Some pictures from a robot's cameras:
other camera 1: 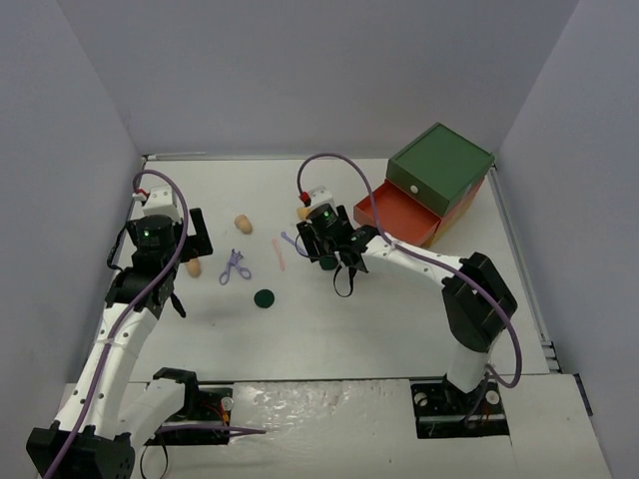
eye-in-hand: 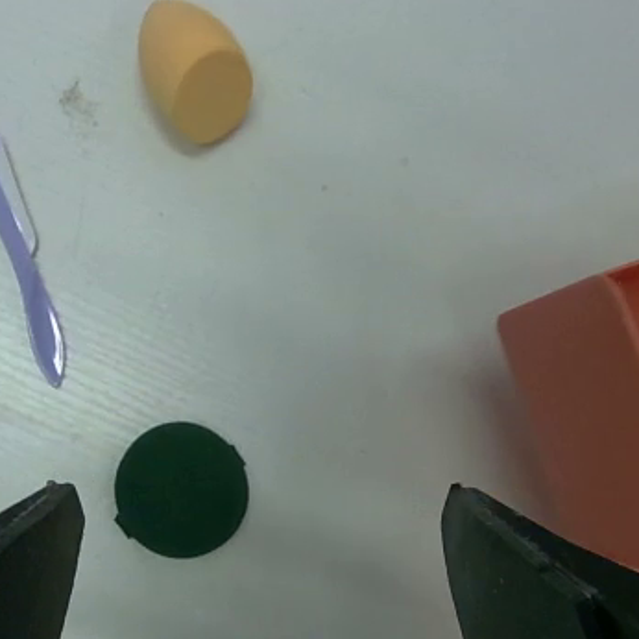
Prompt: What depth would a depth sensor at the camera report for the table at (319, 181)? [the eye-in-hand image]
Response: 31.0cm

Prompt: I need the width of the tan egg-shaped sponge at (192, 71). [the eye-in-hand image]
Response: 4.0cm

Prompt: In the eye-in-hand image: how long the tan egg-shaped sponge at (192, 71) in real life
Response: 5.6cm

